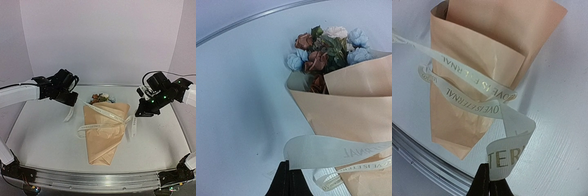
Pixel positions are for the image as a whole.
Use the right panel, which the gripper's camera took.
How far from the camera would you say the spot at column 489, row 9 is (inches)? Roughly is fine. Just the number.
8
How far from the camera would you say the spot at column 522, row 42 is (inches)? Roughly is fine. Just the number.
8
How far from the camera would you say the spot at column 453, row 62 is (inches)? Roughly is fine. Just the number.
7
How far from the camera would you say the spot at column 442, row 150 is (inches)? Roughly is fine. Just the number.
14
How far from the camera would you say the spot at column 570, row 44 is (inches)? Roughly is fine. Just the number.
9
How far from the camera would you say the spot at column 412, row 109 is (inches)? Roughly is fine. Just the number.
16
